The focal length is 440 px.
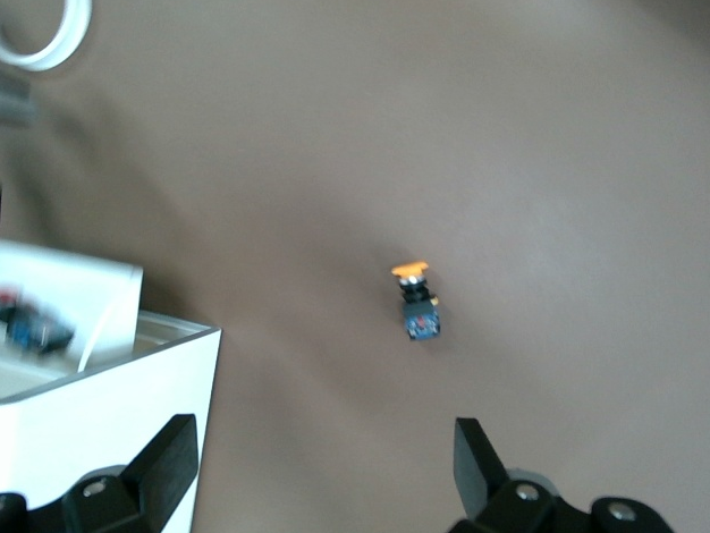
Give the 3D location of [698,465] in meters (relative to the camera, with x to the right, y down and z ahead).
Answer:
(0.347, 0.201, 0.436)

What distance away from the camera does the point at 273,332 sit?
0.534 metres

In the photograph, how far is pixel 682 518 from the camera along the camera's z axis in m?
0.442

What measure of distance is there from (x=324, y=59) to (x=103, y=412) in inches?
16.65

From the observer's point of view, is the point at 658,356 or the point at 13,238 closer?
the point at 658,356

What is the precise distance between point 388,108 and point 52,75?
46.0 centimetres

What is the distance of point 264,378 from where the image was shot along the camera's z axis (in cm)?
53.9

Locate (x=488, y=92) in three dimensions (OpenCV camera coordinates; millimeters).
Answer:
(142, -185, 464)

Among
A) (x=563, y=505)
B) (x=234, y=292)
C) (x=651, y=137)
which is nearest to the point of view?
(x=563, y=505)

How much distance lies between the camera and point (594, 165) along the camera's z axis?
1.457 ft

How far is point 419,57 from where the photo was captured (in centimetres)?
47.9

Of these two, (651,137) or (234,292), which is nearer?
(651,137)

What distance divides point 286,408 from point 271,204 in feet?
0.815

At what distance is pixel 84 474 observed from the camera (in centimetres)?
36.2

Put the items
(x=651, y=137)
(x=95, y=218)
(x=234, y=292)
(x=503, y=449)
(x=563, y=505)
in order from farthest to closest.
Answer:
(x=95, y=218)
(x=234, y=292)
(x=503, y=449)
(x=651, y=137)
(x=563, y=505)

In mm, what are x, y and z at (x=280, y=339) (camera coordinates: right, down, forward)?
(-90, 89, 532)

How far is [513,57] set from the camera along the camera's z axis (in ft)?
1.498

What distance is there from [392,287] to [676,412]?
31.5 centimetres

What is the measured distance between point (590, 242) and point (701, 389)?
182 mm

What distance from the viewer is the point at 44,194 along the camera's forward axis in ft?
1.967

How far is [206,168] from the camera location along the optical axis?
1.780 ft

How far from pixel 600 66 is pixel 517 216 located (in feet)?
0.555
